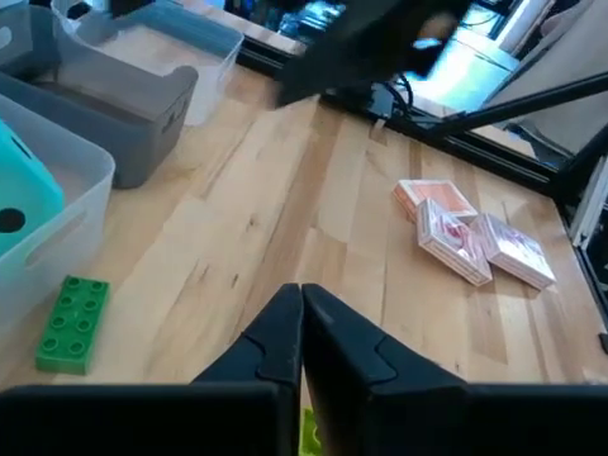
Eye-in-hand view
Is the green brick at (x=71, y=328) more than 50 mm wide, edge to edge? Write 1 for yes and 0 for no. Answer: 0
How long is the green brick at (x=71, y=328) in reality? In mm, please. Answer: 64
